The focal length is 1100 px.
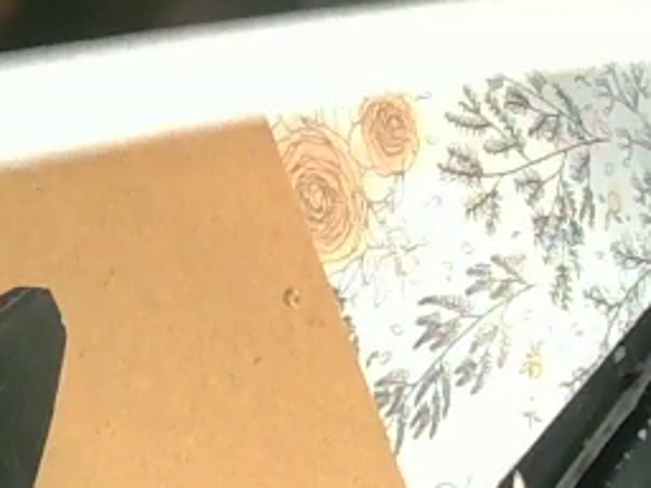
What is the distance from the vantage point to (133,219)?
253 millimetres

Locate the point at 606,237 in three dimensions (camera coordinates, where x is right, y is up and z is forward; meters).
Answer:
(0.110, 0.003, 0.422)

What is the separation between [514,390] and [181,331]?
141mm

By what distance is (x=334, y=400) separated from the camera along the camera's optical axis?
288mm

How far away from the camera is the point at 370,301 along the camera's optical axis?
31.3 centimetres

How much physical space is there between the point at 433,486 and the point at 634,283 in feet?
0.508

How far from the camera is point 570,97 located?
1.380 feet

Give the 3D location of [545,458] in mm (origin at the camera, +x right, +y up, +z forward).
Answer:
(73, -71, 365)

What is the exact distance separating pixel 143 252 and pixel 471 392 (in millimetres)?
130

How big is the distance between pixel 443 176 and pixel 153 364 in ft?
0.436

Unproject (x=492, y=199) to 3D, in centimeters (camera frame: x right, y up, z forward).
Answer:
(5.7, 1.5, 36.7)

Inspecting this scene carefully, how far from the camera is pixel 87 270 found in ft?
0.795

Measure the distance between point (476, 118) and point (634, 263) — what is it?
0.111 metres

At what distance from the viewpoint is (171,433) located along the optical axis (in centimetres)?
25.1

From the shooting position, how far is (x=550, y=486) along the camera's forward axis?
1.193 ft

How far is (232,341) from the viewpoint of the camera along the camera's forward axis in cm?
26.7

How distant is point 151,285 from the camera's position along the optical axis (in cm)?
25.4

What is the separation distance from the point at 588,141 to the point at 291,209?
0.588 ft
